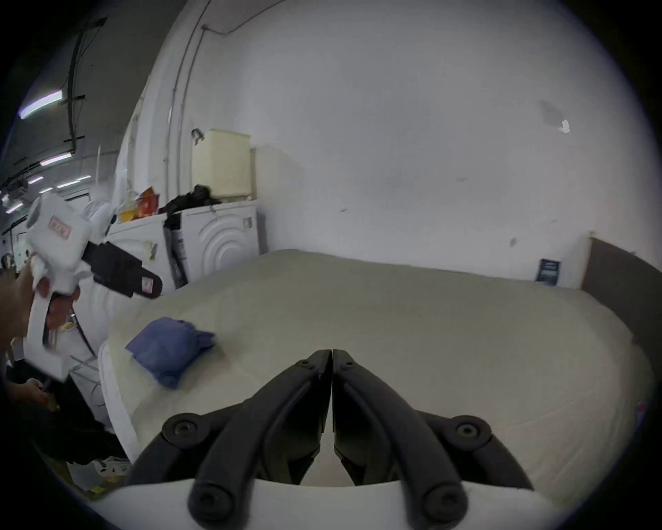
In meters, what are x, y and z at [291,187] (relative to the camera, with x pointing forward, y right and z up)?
(1.220, -0.260, 0.517)

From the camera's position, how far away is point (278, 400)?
59 mm

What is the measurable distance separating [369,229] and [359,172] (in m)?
0.33

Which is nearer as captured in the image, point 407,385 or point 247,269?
point 407,385

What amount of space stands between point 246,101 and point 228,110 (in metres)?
0.25

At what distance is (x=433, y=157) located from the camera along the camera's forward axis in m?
0.81

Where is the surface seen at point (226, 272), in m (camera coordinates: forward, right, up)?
(0.891, -0.521, -0.035)

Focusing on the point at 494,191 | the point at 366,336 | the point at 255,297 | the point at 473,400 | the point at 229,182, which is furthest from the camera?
the point at 229,182

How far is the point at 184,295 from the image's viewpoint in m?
0.64

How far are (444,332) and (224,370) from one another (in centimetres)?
52.5

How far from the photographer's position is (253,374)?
0.33 meters

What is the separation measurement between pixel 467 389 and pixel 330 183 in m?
1.13

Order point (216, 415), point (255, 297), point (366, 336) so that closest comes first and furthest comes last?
point (216, 415), point (366, 336), point (255, 297)

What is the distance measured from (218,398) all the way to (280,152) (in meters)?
1.37

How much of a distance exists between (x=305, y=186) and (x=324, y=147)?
0.27 meters

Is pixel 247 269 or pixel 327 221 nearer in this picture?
pixel 247 269

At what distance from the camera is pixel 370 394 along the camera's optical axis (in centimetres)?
6.4

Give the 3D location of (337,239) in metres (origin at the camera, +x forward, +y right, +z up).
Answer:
(1.182, 0.039, 0.157)

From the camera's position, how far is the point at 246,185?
4.013 ft

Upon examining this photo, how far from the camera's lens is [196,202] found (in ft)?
2.88

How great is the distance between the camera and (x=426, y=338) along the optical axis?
1.384 feet

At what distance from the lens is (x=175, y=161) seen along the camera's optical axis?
122.4 cm

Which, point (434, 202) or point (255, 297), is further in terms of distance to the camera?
point (434, 202)
